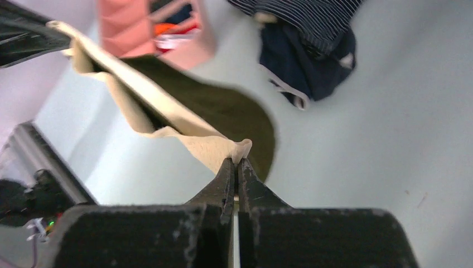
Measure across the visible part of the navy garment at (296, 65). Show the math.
Real size ≈ 15.6 cm
Edges: (260, 64), (353, 69)
Size in the image = √((353 - 260)² + (69 - 64)²) = 93 px
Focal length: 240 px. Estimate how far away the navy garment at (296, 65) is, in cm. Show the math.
Depth = focal length × real size / size in the image = 240 × 15.6 / 93 = 40.3 cm
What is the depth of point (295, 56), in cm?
39.7
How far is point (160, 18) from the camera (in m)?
0.503
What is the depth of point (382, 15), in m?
0.398
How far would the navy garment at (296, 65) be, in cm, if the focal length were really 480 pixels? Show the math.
Depth = focal length × real size / size in the image = 480 × 15.6 / 93 = 80.5 cm
